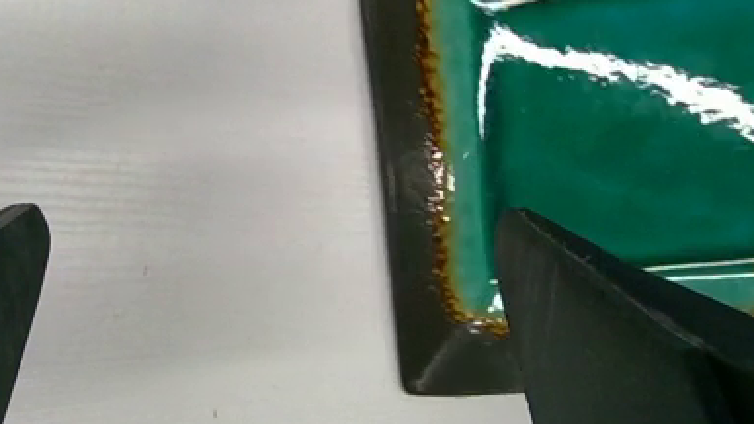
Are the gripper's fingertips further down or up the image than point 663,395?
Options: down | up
up
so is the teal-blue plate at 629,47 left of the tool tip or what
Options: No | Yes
No
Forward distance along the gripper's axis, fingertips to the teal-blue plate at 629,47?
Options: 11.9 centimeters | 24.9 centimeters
11.9 centimeters
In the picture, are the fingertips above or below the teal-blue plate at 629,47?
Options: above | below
below
